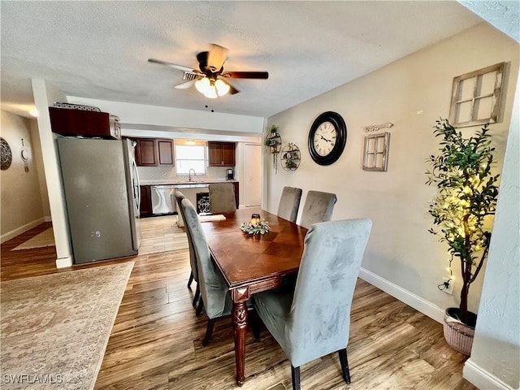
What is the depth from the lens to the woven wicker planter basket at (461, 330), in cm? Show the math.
Edges: (459, 308), (459, 352)
Physical size parallel to the image plane: about 33.0 cm
Size in pixels = 352 - 308 = 44 px
Focal length: about 210 px
Distance = focal length * physical size / size in pixels = 210 * 33.0 / 44 = 157.5 cm
